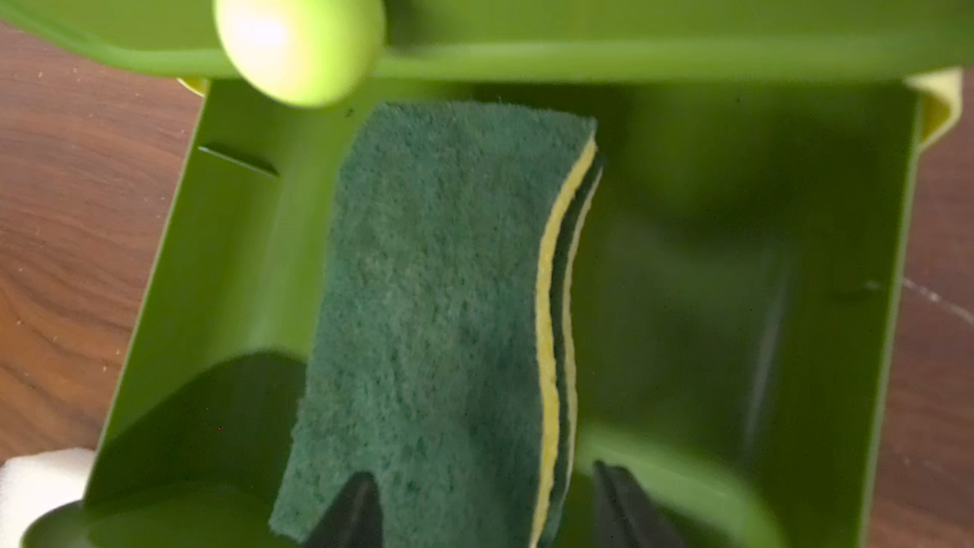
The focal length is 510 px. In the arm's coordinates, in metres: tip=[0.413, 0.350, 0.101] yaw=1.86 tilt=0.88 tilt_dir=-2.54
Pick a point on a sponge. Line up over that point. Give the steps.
Sponge: at (428, 320)
Going straight down, the gripper lands at: (507, 484)
Error right in the image ≈ -0.020 m
Error up in the image ≈ 0.036 m
Image right, in the arm's axes = (cos(yaw), sin(yaw)) = (cos(1.86), sin(1.86)) = (-0.285, 0.958)
Image up, in the arm's axes = (-sin(yaw), cos(yaw)) = (-0.958, -0.285)
Move = error right * image right + error up * image up = -0.020 * (-0.285, 0.958) + 0.036 * (-0.958, -0.285) = (-0.029, -0.029) m
Target = tip + move = (0.413, 0.350) + (-0.029, -0.029) = (0.384, 0.321) m
Length of the move = sqrt((-0.029)^2 + (-0.029)^2) = 0.041 m
Lined up already (within 0.02 m)? 0.041 >= 0.02, so no
